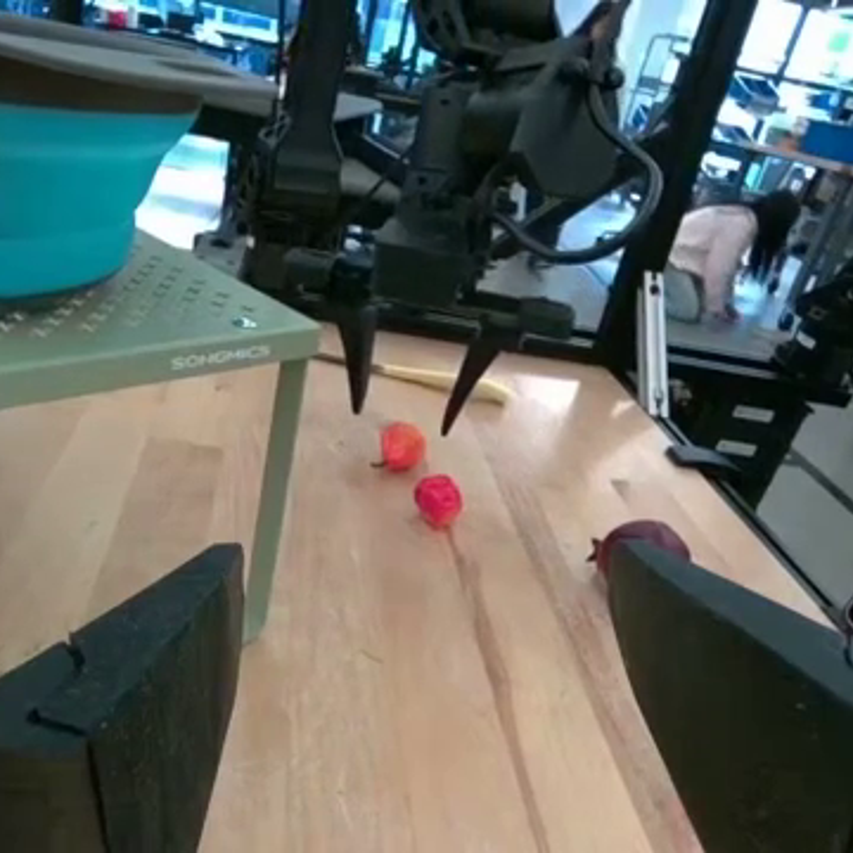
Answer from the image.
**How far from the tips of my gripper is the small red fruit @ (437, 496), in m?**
0.356 metres

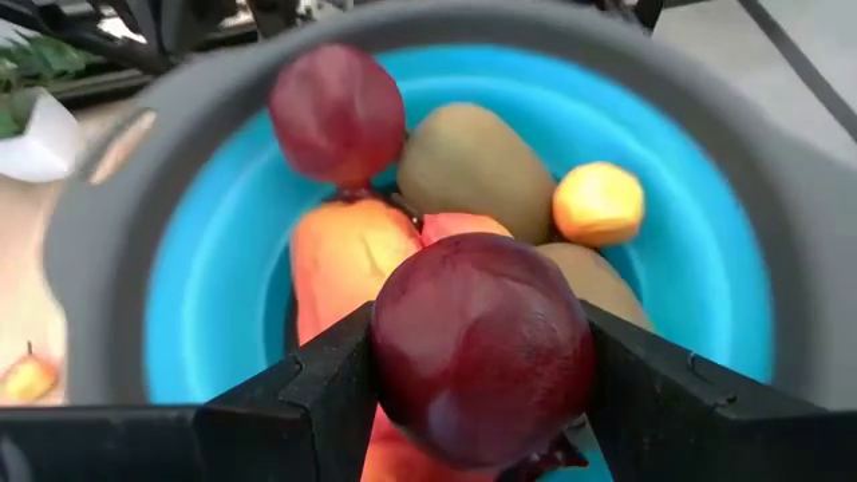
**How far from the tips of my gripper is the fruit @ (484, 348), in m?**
0.032 metres

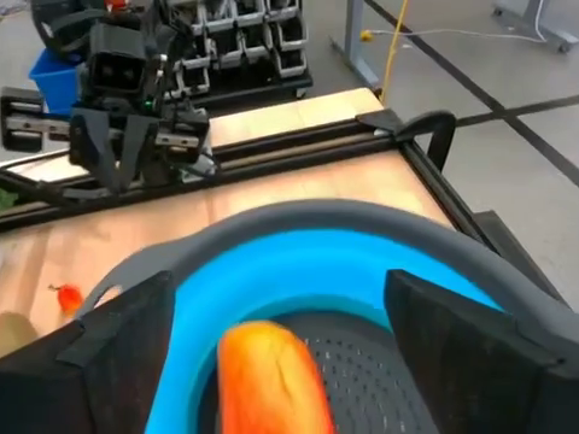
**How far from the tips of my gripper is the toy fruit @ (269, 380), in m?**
0.094 metres

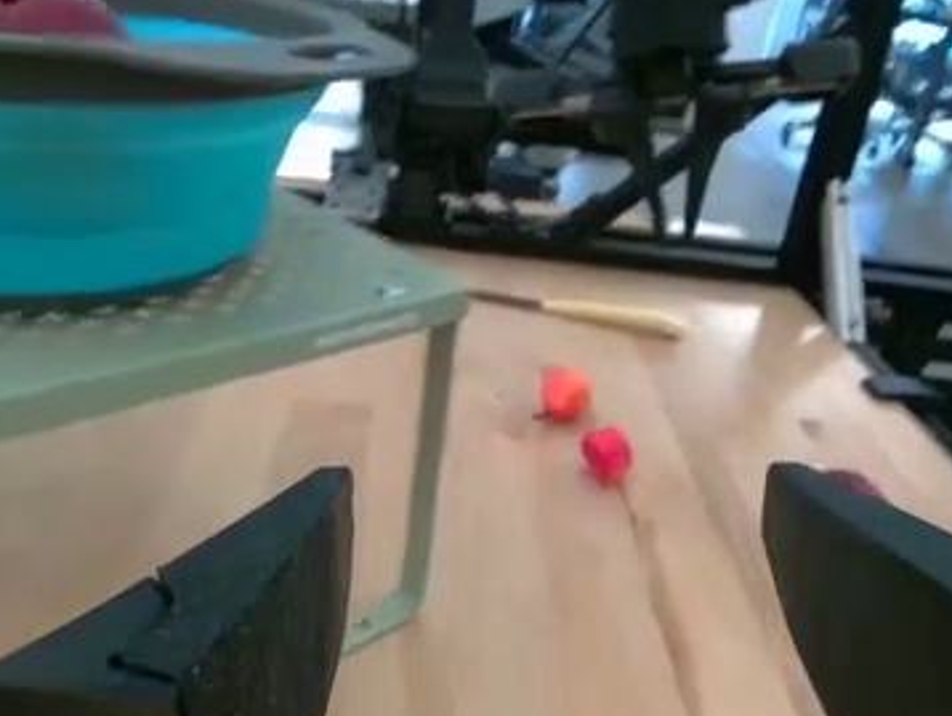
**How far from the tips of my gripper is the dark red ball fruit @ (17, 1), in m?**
0.172 metres

